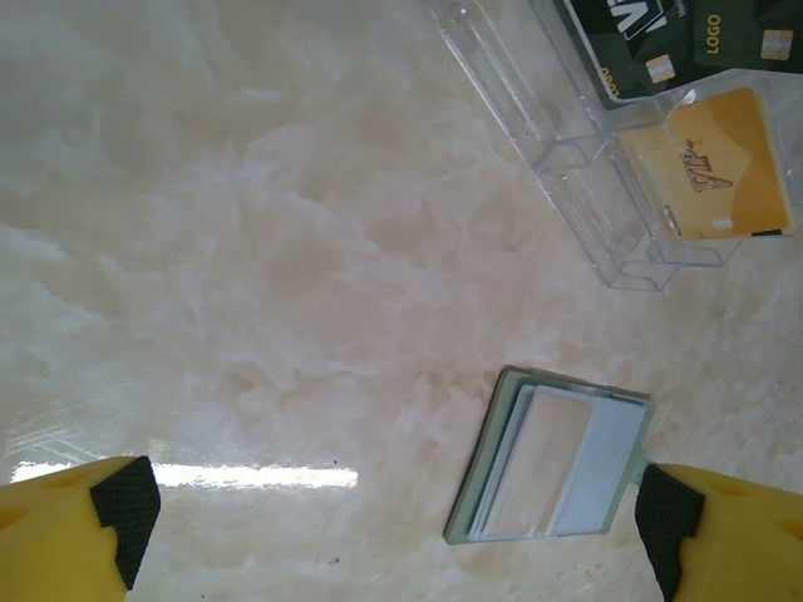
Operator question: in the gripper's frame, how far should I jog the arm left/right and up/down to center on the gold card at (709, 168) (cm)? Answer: right: 14.7, up: 2.9
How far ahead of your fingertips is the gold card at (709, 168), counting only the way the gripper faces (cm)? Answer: 16.6
